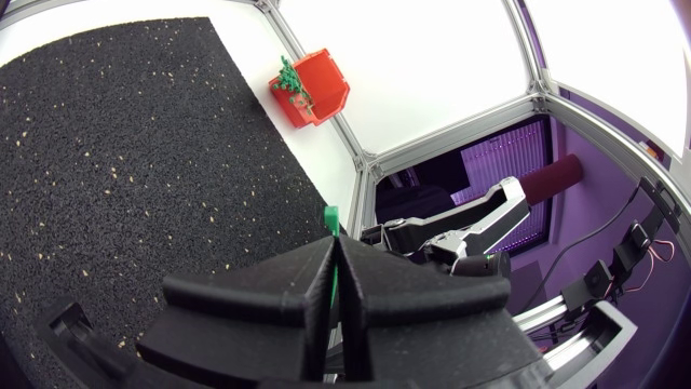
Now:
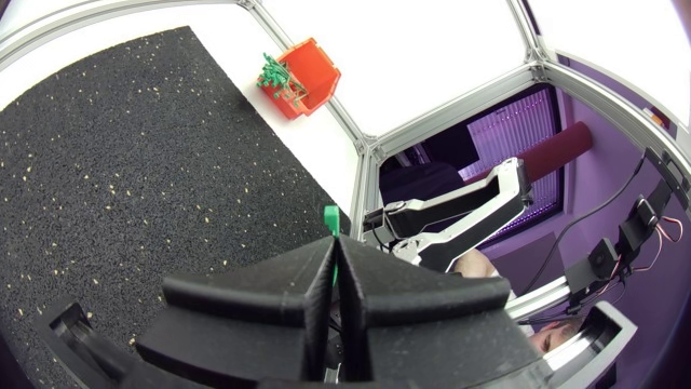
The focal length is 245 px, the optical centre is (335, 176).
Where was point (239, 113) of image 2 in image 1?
[250, 114]
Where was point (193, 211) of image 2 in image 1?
[198, 208]
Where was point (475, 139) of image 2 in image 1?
[467, 166]
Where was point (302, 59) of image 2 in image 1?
[314, 69]
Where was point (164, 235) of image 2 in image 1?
[166, 230]
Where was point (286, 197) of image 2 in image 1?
[290, 205]
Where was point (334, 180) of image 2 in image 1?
[334, 194]
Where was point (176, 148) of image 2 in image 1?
[186, 139]
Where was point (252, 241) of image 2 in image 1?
[255, 246]
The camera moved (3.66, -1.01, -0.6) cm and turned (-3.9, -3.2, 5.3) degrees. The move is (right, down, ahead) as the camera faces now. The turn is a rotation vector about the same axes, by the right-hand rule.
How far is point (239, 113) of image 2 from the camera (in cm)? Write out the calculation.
Match in image 1: (250, 114)
Lens distortion: too large to triangulate
Depth by eye ~ 41.5 cm
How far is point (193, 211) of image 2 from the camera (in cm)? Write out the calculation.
Match in image 1: (198, 208)
Lens distortion: too large to triangulate
Depth by eye ~ 26.9 cm
